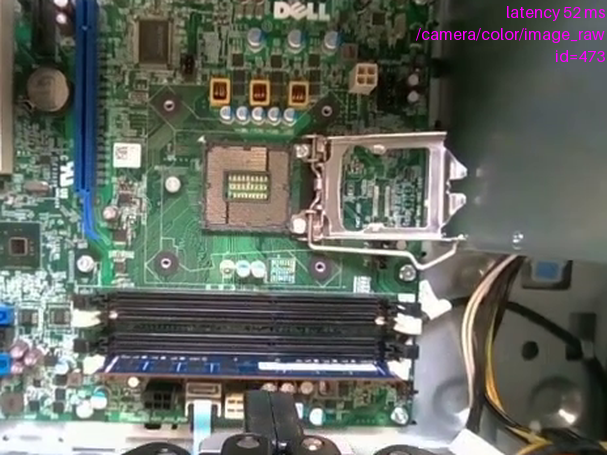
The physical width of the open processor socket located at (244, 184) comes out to 4.0 cm.
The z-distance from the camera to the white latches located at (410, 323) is 23.8 cm.
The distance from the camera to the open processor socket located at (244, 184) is 24.7 cm.
